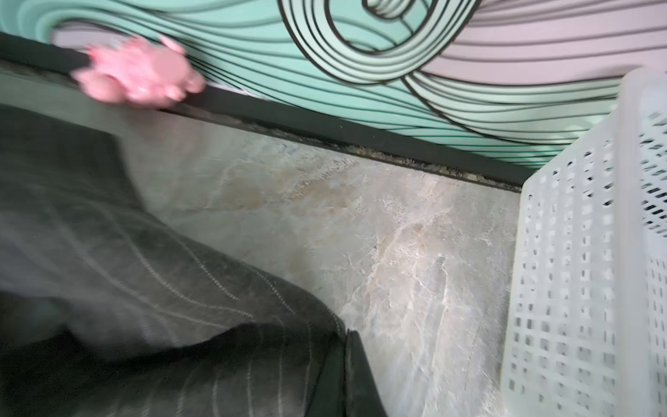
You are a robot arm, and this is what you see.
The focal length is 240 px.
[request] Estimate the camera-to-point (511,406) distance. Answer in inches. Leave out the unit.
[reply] 6.8
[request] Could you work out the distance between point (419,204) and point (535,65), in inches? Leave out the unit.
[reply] 4.8
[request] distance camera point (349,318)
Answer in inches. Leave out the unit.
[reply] 7.1
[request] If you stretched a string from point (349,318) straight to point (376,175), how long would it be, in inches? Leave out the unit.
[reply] 4.4
